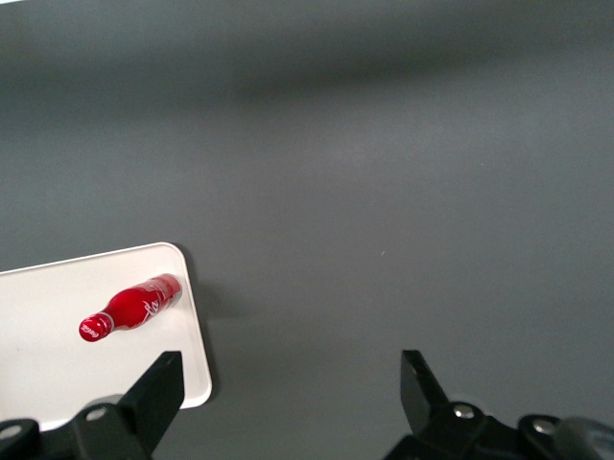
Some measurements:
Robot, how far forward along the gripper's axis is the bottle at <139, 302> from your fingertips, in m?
0.30 m
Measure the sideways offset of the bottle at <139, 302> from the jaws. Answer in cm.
left by 21 cm
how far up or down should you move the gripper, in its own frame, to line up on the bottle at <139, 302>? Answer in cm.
down by 8 cm
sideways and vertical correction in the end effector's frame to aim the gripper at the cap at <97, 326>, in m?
left by 0.22 m, then down by 0.08 m
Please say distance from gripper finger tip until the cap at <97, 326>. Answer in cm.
33 cm
